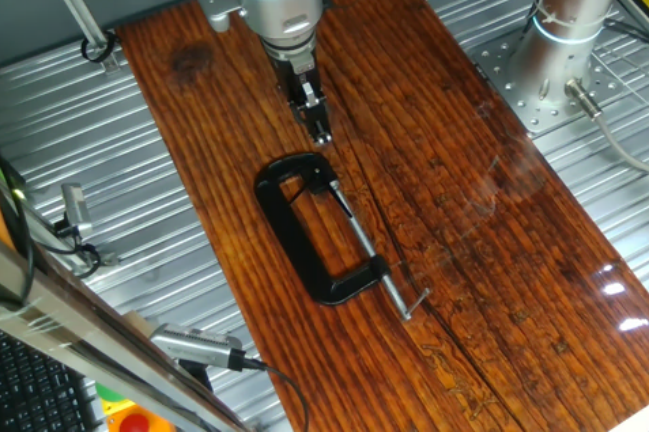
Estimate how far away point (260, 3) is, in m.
0.70
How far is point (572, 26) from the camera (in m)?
1.05
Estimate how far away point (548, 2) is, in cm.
103.6
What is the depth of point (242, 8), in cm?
72.6
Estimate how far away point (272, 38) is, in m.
0.74
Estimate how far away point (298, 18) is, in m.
0.72
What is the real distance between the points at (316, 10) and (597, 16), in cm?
52.3
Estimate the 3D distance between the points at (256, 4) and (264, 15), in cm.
1.4
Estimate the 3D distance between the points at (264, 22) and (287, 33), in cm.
3.0
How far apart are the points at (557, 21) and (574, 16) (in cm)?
3.2
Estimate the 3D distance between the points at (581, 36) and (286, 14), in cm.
56.8
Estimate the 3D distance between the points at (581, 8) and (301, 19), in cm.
50.2
